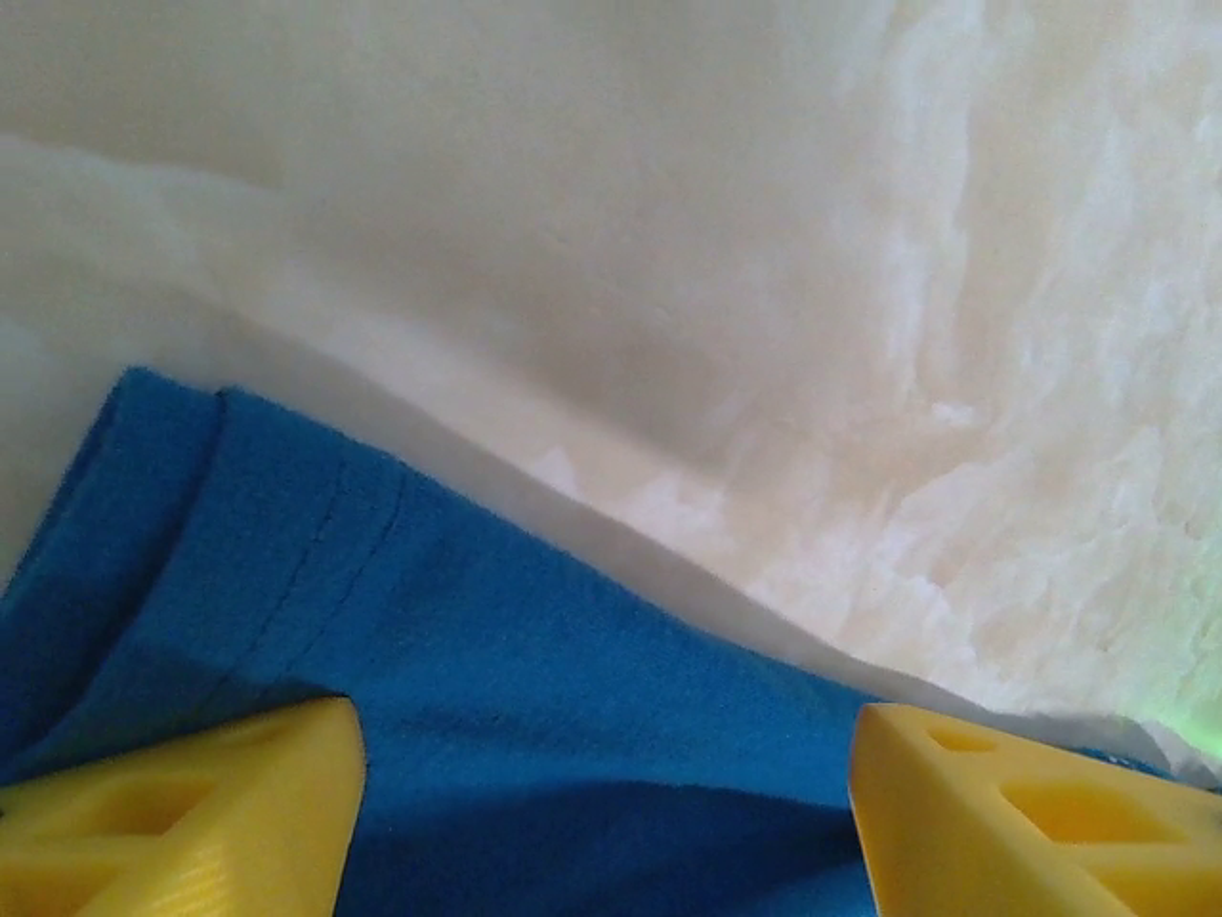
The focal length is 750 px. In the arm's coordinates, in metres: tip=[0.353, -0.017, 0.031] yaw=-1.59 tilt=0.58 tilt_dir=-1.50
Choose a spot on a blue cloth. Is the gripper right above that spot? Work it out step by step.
Blue cloth: pixel (583, 755)
Going straight down, the gripper lands at: (552, 681)
Gap right in the image ~ 0.006 m
Gap up in the image ~ -0.018 m
Image right, in the arm's axes = (cos(yaw), sin(yaw)) = (cos(-1.59), sin(-1.59)) = (-0.019, -1.000)
Image up, in the arm's axes = (-sin(yaw), cos(yaw)) = (1.000, -0.019)
Move = gap right * image right + gap up * image up = 0.006 * (-0.019, -1.000) + (-0.018) * (1.000, -0.019) = (-0.018, -0.006) m
Goal = tip + move = (0.353, -0.017) + (-0.018, -0.006) = (0.335, -0.023) m
Distance to move = sqrt((-0.018)**2 + (-0.006)**2) = 0.019 m
Lined up (within 0.02 m)? 0.019 < 0.02, so yes
